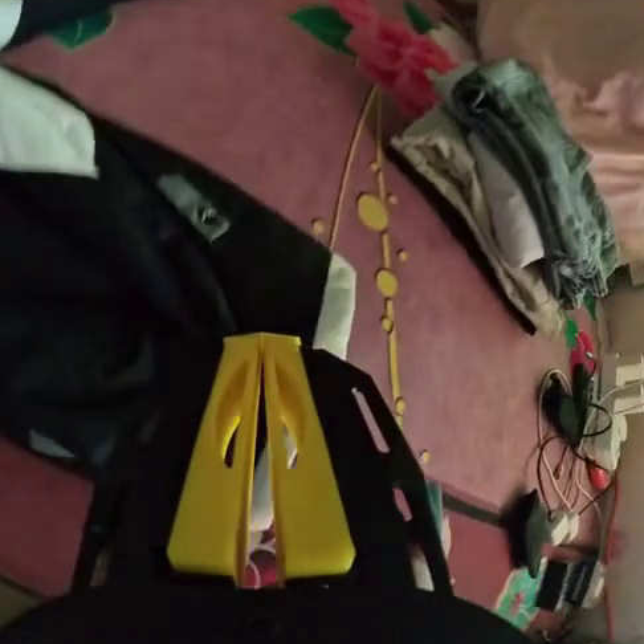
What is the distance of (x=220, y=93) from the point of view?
1.377ft

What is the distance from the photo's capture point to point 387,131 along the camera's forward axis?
1.915 feet

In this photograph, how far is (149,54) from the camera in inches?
14.88

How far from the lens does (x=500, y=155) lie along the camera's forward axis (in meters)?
0.482

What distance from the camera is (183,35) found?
1.369 feet

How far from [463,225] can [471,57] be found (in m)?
0.808

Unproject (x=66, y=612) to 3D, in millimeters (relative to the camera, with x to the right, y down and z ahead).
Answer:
(-37, 45, 37)

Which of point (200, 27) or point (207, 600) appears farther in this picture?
point (200, 27)

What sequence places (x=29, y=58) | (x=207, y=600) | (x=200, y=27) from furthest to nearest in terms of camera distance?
(x=200, y=27), (x=29, y=58), (x=207, y=600)

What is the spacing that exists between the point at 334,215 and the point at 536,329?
44.2 centimetres

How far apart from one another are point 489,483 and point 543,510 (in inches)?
6.37

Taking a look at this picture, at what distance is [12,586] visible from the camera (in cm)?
18.9

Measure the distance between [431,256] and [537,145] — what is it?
0.222 meters

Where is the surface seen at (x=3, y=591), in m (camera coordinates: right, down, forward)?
(-0.258, 0.228, 0.183)

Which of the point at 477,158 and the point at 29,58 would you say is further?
the point at 477,158

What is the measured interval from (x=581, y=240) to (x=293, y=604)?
61.5 cm

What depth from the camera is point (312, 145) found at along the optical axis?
1.563 feet

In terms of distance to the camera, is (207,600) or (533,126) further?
(533,126)

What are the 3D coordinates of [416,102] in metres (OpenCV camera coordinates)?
(0.203, -0.437, 0.678)

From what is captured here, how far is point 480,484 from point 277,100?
611 millimetres

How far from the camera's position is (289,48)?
52.6 centimetres

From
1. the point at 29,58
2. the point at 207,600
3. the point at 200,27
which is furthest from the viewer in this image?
the point at 200,27

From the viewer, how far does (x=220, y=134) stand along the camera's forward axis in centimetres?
40.1
